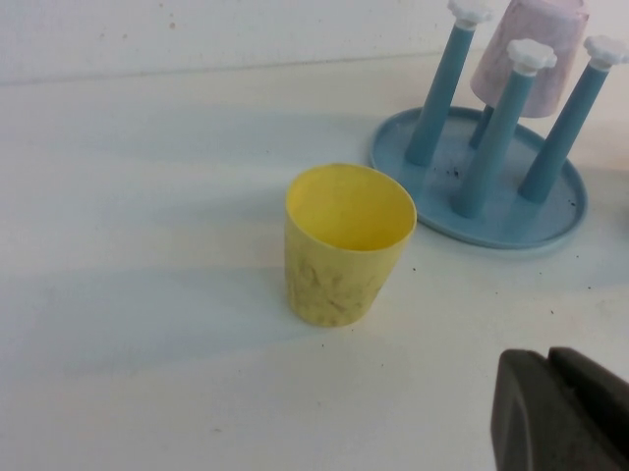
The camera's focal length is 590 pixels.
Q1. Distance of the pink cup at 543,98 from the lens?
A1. The distance from the camera to the pink cup at 543,98 comes out to 499 mm.

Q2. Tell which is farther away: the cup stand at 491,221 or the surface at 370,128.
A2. Comparing how far the cup stand at 491,221 and the surface at 370,128 are from the camera, the farther is the surface at 370,128.

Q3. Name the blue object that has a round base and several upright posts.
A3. A cup stand

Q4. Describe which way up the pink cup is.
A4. The pink cup is upside down on a post.

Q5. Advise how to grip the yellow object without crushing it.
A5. Grasp it gently by the sides

